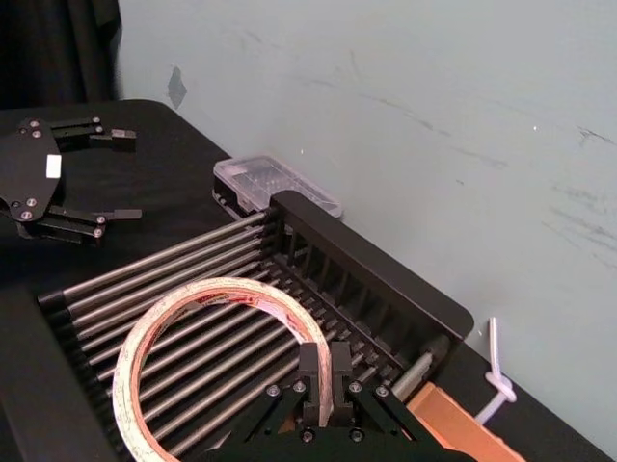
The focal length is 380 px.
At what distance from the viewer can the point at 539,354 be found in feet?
1.098

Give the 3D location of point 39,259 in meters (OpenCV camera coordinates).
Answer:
(-0.274, 0.023, 0.378)

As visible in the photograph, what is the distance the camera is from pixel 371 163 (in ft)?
1.366

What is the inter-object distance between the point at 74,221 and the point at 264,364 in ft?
0.580

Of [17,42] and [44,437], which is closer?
[44,437]

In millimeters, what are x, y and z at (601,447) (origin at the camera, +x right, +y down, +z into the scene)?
(246, 179, 319)

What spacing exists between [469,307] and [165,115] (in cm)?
62.7

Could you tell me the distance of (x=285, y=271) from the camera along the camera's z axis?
398mm

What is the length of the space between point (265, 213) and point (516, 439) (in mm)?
290

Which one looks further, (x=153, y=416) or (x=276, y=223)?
(x=276, y=223)

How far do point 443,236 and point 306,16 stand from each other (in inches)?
11.40

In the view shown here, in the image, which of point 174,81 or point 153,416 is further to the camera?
point 174,81

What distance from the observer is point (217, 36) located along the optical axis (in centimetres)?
56.9

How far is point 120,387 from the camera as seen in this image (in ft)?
0.536

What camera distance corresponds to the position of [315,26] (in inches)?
16.56

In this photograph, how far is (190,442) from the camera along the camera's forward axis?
0.254 meters

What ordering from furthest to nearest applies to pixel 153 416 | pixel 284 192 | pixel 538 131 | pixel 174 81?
pixel 174 81
pixel 284 192
pixel 538 131
pixel 153 416

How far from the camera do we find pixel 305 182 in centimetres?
49.0

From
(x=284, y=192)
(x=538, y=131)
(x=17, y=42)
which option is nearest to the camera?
(x=538, y=131)

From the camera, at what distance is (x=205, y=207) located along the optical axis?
49.7 centimetres

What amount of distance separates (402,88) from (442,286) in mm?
202

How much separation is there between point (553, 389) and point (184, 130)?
0.648 meters

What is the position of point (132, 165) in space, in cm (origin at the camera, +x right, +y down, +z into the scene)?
(-26.1, -10.5, 55.3)
